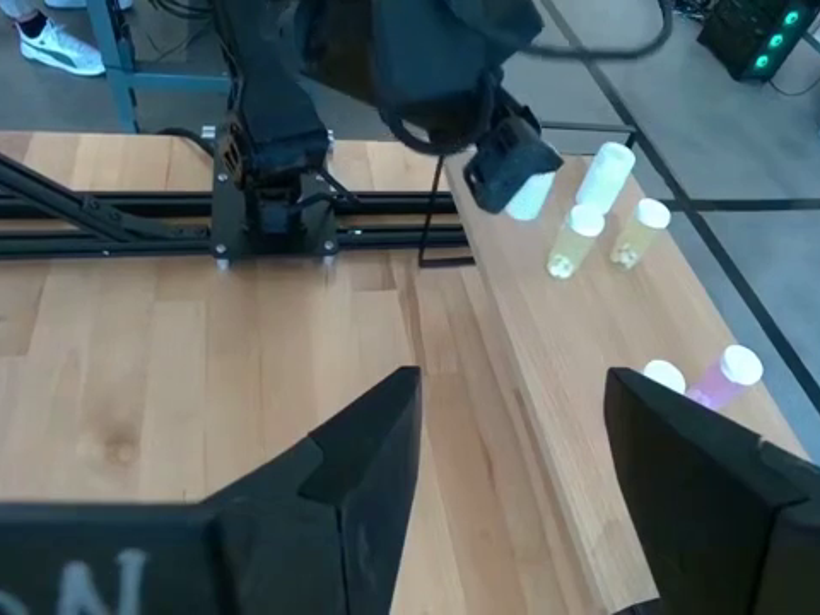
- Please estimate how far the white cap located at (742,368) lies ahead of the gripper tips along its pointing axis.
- It's 22.6 centimeters.
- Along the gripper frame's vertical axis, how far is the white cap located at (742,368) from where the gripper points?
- It's 11.1 centimeters down.
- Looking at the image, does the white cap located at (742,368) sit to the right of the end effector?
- yes
